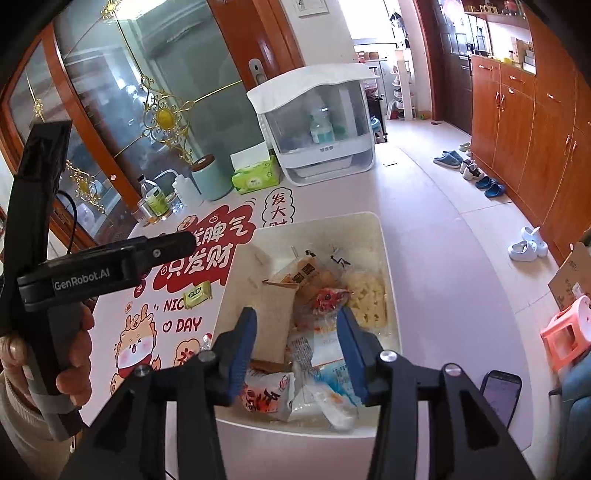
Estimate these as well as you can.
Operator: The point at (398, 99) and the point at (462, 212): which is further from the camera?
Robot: The point at (398, 99) is further away.
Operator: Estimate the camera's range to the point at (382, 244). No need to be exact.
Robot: About 31 cm from the camera.
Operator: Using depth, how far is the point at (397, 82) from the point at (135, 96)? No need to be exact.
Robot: Around 313 cm.
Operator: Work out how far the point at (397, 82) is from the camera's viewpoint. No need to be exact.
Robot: 218 cm, roughly.
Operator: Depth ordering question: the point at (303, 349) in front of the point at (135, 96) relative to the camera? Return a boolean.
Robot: true
